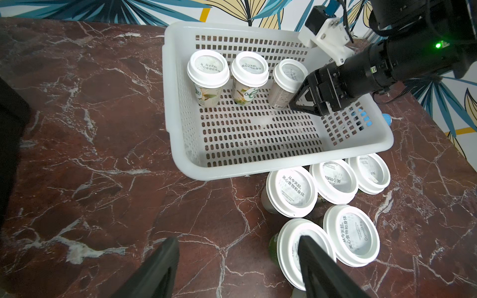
If I slice the image with a vertical cut through the gripper, which piece, right or left, would contain the lid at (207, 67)?
left
If the gripper swept sideways toward the lid, which of its sides, right or left, would the gripper reach first, as seen from the camera?
right
